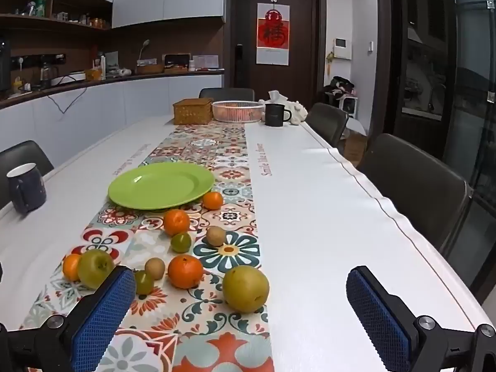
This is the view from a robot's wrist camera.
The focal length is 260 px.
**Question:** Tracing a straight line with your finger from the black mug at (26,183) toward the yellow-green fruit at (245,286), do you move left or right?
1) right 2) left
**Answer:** 1) right

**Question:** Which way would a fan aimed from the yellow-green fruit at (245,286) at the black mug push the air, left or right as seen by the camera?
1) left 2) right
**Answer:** 1) left

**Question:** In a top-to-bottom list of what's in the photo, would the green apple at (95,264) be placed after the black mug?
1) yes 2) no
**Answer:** 1) yes

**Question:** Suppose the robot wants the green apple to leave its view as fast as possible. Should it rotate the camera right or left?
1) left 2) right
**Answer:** 2) right

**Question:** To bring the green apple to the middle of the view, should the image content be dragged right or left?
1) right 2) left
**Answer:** 1) right

